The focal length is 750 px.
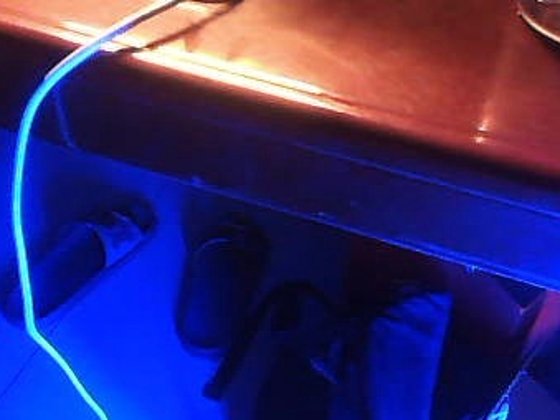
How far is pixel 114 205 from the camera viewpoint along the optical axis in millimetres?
1339

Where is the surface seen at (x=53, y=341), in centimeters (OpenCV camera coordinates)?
(-34.1, 19.8, 114.9)

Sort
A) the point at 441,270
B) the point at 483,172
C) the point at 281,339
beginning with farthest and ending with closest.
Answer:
the point at 281,339, the point at 441,270, the point at 483,172

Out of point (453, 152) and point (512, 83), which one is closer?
point (453, 152)

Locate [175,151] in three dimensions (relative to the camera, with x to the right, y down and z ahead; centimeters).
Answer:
(-4.7, -2.7, 34.2)

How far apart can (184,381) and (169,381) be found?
0.071 feet

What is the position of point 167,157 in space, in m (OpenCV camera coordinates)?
(-0.052, -0.024, 0.347)

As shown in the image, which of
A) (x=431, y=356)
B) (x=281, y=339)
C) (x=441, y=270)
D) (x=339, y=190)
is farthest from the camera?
(x=281, y=339)

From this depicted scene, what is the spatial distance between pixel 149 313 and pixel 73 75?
88.8 centimetres

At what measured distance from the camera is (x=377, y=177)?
0.31m

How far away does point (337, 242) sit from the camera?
1.29 metres

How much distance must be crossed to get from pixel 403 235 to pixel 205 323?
853mm

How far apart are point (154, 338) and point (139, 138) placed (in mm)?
853

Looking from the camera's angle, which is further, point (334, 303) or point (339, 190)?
point (334, 303)

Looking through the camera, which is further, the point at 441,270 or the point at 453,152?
the point at 441,270

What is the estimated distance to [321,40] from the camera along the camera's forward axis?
342 mm

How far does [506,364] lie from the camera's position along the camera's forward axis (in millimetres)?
806

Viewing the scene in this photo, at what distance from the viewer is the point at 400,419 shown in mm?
702

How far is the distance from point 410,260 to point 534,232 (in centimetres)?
57.8

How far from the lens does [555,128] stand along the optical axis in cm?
30.2

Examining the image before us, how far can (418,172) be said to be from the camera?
30.0 cm

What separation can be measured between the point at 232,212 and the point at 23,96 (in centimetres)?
99.8

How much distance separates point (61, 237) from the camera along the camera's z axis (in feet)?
4.08
